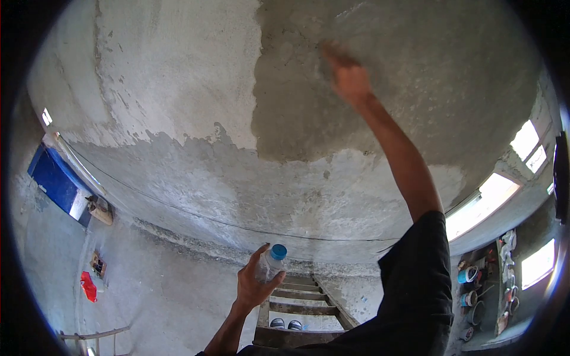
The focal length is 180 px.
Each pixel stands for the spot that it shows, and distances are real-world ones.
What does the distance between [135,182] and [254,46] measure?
144.0cm

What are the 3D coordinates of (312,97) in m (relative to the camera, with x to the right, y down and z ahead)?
(0.064, -0.206, 0.439)

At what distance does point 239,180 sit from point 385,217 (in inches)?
32.84

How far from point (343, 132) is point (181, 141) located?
1.975 ft

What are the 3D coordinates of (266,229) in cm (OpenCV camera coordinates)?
(-15.5, 37.7, 128.8)

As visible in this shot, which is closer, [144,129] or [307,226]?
[144,129]

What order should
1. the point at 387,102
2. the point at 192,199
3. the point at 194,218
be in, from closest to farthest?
the point at 387,102, the point at 192,199, the point at 194,218

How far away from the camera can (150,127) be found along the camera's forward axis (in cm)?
58.4

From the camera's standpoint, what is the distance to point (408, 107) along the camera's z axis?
40.2cm

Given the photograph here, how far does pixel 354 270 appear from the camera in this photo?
7.009ft

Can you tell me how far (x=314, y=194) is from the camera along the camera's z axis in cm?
83.4

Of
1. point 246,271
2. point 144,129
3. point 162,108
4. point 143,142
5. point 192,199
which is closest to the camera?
point 246,271

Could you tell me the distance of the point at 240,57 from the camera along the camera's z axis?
0.36 m

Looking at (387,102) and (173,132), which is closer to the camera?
(387,102)

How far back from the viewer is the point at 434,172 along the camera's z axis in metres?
0.59

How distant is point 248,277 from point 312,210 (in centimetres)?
65.3

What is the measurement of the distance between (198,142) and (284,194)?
17.65 inches

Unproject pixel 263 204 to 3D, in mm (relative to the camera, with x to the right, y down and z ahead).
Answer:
(-134, 144, 973)

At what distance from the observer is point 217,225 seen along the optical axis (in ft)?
4.62

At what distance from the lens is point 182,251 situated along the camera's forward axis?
6.857 feet

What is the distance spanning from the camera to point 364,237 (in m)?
1.22

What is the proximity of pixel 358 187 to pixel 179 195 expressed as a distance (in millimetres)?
1090

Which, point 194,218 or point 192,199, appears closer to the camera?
point 192,199
